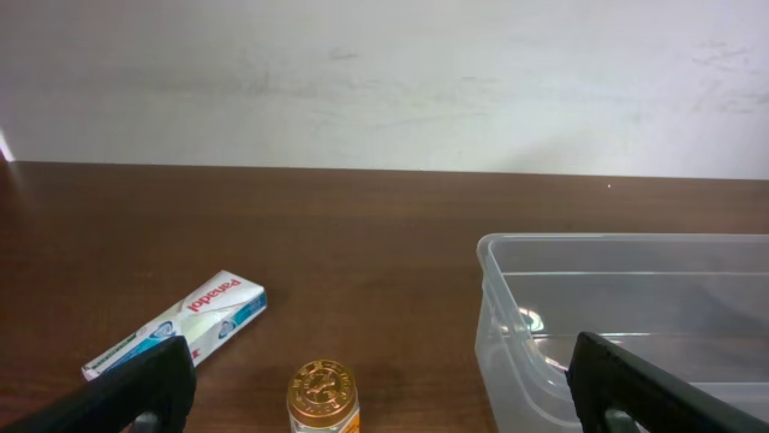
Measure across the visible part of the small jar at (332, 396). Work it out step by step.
Actual size ≈ 4.0 cm
Opposite edges: (287, 396), (357, 396)
Size in the image = 357 − 287 = 70 px
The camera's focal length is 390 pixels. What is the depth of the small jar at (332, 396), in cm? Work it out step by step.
Distance from the camera = focal length × actual size ÷ size in the image = 390 × 4.0 ÷ 70 = 22.3 cm
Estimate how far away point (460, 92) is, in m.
0.592
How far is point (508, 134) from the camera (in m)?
0.626
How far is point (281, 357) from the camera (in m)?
0.305
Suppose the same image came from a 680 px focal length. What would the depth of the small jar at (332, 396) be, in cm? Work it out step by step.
Distance from the camera = focal length × actual size ÷ size in the image = 680 × 4.0 ÷ 70 = 38.9 cm
